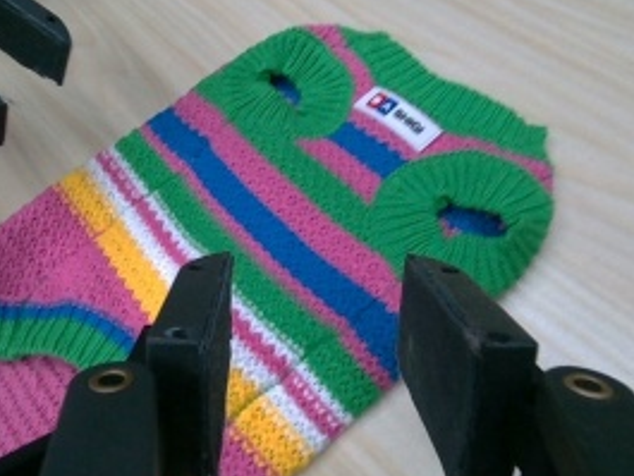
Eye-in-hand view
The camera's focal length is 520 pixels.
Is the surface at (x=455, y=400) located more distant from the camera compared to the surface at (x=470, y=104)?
nope

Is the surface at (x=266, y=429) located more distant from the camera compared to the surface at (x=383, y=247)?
nope

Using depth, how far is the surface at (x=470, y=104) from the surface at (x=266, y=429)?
15.6 centimetres

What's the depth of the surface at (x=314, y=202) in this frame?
21.2 centimetres

